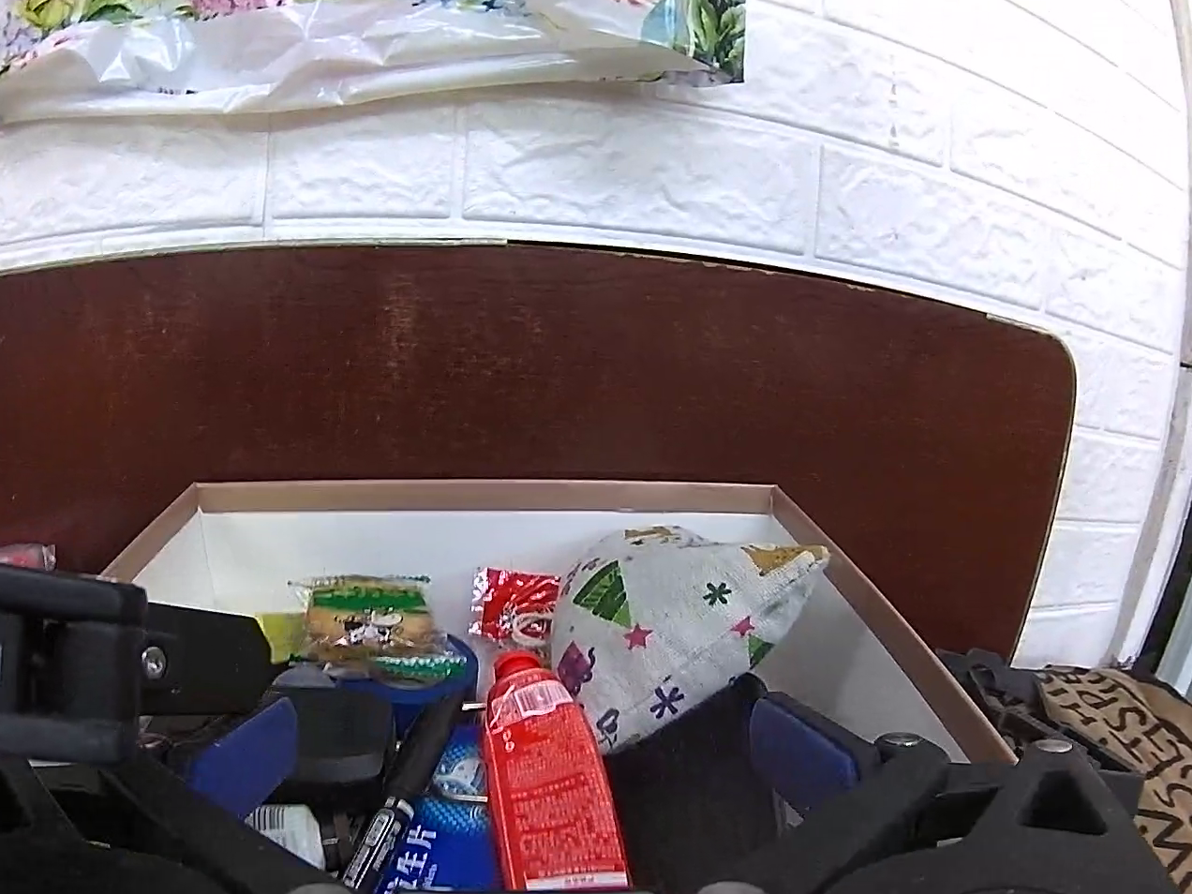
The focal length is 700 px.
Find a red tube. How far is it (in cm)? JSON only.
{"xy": [556, 776], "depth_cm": 20.0}
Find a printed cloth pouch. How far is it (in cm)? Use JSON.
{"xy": [677, 616], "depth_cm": 22.5}
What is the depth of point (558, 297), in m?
0.320
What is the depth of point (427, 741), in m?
0.211
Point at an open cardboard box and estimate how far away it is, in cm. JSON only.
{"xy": [490, 492], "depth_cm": 34.0}
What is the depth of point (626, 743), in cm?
22.0
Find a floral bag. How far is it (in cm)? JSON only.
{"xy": [340, 7], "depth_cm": 25.7}
